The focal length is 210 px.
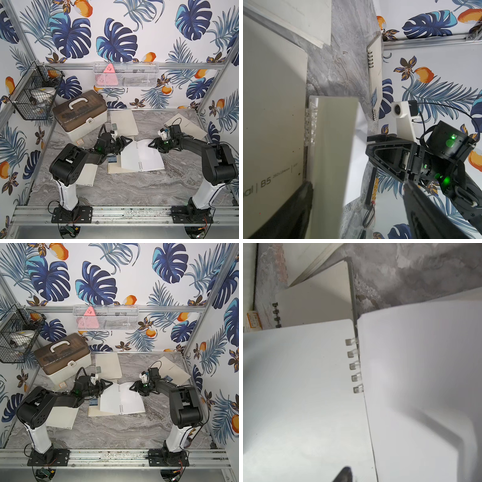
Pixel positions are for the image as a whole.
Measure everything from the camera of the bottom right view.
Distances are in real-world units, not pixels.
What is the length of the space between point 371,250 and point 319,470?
0.575ft

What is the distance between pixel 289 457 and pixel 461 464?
148mm

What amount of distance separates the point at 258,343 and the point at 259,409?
52 mm

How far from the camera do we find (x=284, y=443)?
196 millimetres

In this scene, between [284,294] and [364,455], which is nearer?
[364,455]

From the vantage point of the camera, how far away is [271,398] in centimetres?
19.1

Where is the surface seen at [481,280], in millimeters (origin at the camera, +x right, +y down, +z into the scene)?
(60, -39, 92)

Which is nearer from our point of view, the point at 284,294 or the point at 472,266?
the point at 472,266

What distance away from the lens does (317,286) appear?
235 mm

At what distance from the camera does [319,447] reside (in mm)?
189

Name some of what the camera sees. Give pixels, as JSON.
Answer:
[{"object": "white page", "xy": [443, 372]}]

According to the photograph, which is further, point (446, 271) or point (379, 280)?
point (379, 280)

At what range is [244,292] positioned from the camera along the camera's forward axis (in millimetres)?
475

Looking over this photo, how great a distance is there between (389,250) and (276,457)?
185 millimetres

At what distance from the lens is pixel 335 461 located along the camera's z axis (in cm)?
18.7

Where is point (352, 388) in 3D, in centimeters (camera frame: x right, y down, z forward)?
(-0.7, 1.9, 17.7)

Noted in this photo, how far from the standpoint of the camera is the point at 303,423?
0.619 ft

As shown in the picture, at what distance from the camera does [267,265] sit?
37.9cm
